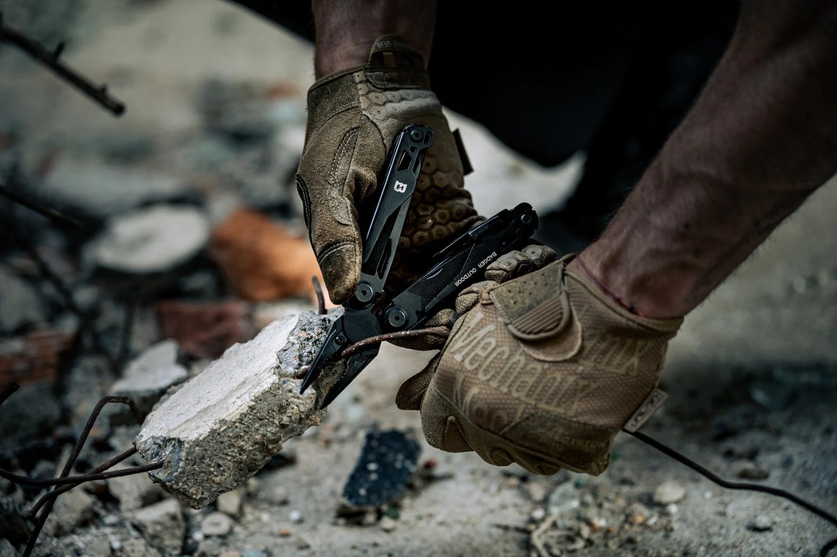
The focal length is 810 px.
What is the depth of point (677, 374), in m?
0.659
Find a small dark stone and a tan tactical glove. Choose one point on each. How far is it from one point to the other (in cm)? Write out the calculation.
Small dark stone: at (382, 469), depth: about 53.8 cm
Tan tactical glove: at (539, 374), depth: about 37.2 cm
Difference across the image: about 11.6 cm
Depth difference = 53.8 - 37.2 = 16.6 cm
Distance = sqrt(difference across the image^2 + depth difference^2) = sqrt(11.6^2 + 16.6^2) = 20.3 cm
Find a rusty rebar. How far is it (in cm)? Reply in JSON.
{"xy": [93, 477], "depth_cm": 40.4}
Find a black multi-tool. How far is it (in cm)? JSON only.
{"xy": [430, 284], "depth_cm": 42.3}
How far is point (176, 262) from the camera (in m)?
0.738
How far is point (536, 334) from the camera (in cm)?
37.5
